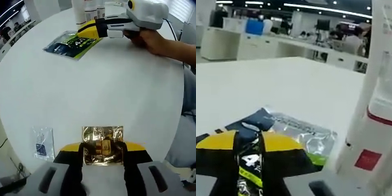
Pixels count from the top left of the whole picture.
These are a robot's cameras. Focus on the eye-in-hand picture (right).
[request] Point (304,17) is how far from the camera (centimeters)? Round it.
[reply] approx. 450 cm
[request] Please compare point (378,55) and point (260,121) and say which is nearer to the camera.
[reply] point (378,55)
[request] Tell me how far into the scene the green-and-black packet seen at (309,147) sits, measured from the camera. I need it in centimeters. Round it.
[reply] approx. 21 cm
[request] which one is more distant point (252,184) or point (285,54)
[reply] point (285,54)
[request] What is the distance between the camera and point (353,177) (centimeters)? Round it.
[reply] approx. 11 cm
[request] Estimate the distance from the camera to point (300,2). I need it in centimeters. Round it.
[reply] approx. 438 cm
